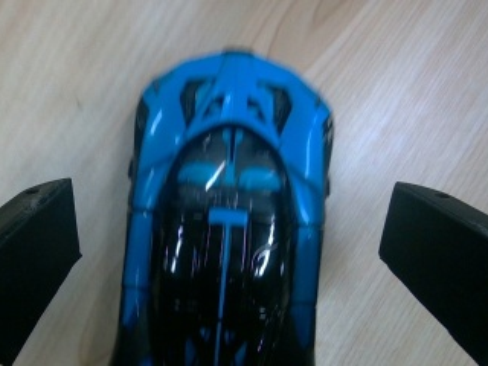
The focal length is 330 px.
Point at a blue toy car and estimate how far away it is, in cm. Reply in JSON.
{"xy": [227, 170], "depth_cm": 10.5}
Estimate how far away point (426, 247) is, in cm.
7.7
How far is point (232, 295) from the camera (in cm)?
9.7
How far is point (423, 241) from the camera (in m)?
0.078
